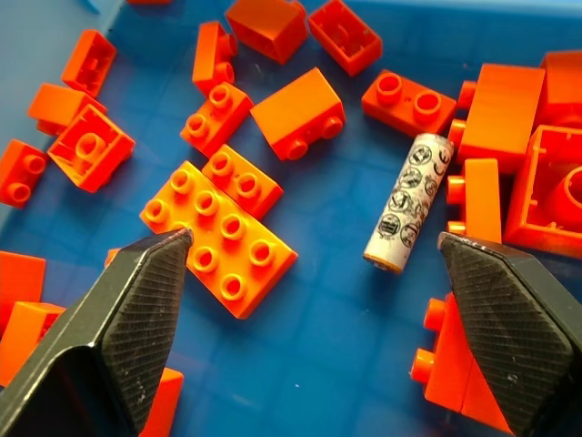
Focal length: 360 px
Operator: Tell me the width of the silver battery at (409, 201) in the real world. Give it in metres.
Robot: 0.013 m
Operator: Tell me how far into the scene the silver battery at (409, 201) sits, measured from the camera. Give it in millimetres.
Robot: Looks like 119 mm.
